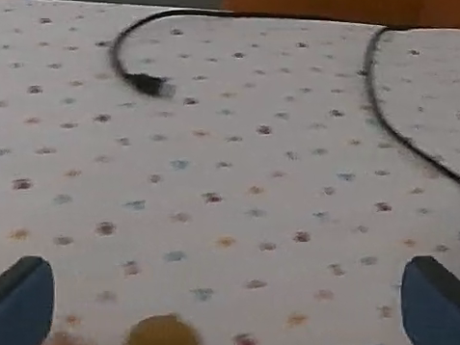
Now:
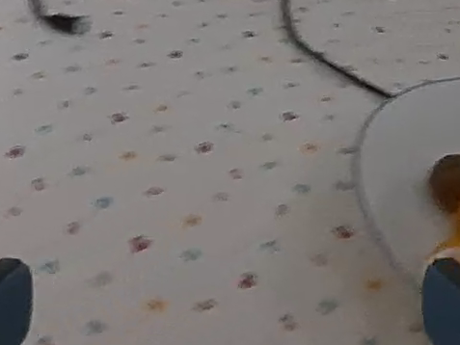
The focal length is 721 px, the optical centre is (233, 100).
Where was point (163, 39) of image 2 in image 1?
[250, 111]
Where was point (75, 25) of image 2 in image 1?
[159, 88]
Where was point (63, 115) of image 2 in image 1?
[152, 189]
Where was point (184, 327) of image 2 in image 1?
out of view
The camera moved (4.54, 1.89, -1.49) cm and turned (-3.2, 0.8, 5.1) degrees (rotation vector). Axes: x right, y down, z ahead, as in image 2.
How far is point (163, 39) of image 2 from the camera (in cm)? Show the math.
In image 1: (250, 111)
Lens distortion: small
Corrected for the turn = (250, 111) rotated by (3.2, -0.8, -5.1) degrees = (239, 70)
Disparity in x = 239 - 163 = 76 px
Pixels from centre = 239 - 233 = 6 px
Depth = (focal length * move right - pixels from centre * move ahead) / disparity = (721 * 4.54 - 6 * (-1.49)) / 76 = (3273.34 - (-8.94)) / 76 = 3282.28 / 76 = 43.2 cm
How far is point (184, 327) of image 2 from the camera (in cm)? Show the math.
In image 1: out of view, so can't triangulate
Depth ~ 25.1 cm
